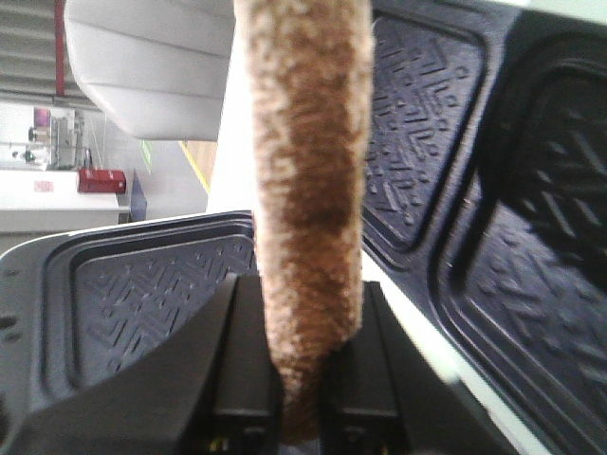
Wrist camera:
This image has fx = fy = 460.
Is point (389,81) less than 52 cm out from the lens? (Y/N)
Y
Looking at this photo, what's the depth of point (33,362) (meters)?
0.194 m
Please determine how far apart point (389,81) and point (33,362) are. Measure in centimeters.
21.7 cm
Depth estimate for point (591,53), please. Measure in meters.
0.161 m
